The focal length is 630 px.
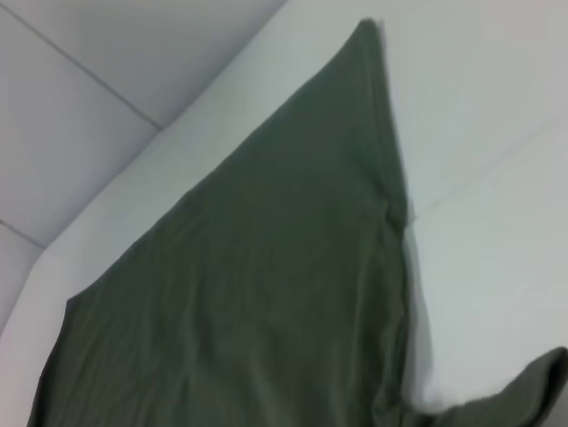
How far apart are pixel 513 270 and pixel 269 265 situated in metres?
0.218

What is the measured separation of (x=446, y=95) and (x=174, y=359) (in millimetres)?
294

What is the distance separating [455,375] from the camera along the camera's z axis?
0.976 feet

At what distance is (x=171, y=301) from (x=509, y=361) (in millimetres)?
378

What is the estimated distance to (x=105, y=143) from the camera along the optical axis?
1.069m

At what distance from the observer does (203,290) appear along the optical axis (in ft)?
1.827

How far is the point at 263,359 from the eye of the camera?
0.417 metres

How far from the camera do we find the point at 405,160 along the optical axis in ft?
1.424

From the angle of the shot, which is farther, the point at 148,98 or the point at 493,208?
the point at 148,98

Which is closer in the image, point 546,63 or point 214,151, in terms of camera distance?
point 546,63

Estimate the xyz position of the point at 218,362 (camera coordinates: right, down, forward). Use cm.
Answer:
(-4.7, 10.8, 46.2)

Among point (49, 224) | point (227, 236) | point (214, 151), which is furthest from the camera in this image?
point (49, 224)

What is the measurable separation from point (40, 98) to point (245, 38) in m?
0.346

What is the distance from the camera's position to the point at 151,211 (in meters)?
0.823

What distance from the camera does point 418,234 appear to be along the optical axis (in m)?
0.378

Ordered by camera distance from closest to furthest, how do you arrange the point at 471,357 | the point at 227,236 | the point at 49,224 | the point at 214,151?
1. the point at 471,357
2. the point at 227,236
3. the point at 214,151
4. the point at 49,224

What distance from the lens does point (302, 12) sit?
81.9 centimetres

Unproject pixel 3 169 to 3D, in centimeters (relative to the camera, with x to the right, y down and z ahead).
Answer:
(-48.6, -7.5, 111.6)

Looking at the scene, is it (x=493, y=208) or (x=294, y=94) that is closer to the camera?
(x=493, y=208)

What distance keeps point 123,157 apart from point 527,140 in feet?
2.746

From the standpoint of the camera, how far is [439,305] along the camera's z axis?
331 millimetres

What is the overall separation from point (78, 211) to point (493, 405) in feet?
3.355

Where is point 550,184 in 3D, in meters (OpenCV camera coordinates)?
(0.134, -0.014, 0.322)
